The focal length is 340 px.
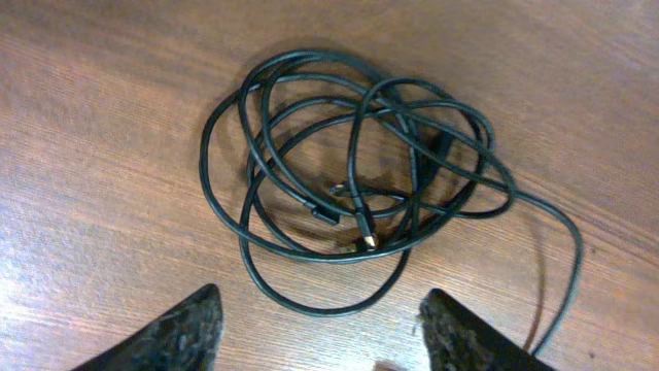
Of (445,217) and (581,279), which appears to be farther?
(581,279)

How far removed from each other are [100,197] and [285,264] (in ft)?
0.434

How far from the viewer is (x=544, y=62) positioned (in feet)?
0.954

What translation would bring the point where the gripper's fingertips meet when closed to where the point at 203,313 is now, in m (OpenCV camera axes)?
(-0.029, -0.004, -0.017)

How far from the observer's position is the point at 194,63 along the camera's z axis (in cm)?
23.0

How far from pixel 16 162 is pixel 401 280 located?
10.87 inches

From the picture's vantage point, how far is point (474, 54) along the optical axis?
27.6 cm

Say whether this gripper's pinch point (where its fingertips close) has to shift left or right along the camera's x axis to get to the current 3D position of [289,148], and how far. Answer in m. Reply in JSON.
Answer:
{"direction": "left", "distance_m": 0.028}

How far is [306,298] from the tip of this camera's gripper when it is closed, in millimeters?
165

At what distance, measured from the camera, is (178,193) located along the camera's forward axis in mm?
230

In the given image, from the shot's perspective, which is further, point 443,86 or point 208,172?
point 443,86

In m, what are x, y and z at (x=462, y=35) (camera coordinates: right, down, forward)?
(0.109, -0.124, 0.273)

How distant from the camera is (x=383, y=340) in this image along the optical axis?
26.5 cm

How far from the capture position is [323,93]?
25.0 cm

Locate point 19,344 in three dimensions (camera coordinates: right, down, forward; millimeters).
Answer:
(-199, 101, 212)

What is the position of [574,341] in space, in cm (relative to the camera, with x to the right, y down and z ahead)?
(22.5, 14.4, 30.6)

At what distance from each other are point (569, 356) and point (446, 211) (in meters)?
0.193

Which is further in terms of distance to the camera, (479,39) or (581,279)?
(581,279)

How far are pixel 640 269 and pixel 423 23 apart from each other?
314 mm

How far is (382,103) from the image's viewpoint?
0.814ft

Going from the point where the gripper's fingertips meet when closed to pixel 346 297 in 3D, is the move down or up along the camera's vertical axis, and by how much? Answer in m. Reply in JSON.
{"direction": "down", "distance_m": 0.052}

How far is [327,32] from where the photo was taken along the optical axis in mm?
249

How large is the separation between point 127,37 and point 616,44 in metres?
0.411

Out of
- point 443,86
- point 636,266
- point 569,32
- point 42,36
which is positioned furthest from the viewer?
point 636,266

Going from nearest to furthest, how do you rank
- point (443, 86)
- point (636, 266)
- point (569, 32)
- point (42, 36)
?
point (42, 36)
point (443, 86)
point (569, 32)
point (636, 266)

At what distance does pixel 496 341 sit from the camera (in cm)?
6.5

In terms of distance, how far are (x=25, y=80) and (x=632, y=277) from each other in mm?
519
